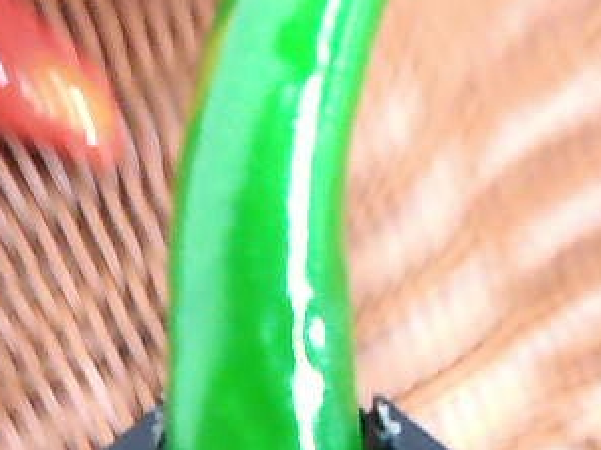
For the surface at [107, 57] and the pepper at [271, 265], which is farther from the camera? the surface at [107, 57]
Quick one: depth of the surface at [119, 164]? about 19.9 cm
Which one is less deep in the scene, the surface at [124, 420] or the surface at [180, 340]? the surface at [180, 340]
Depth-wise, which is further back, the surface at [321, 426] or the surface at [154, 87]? the surface at [154, 87]
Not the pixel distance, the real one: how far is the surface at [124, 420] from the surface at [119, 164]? about 5.5 cm
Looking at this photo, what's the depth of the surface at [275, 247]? about 10.4 cm
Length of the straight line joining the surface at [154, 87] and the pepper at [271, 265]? about 10.8 cm
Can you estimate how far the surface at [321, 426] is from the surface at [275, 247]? about 2.1 cm
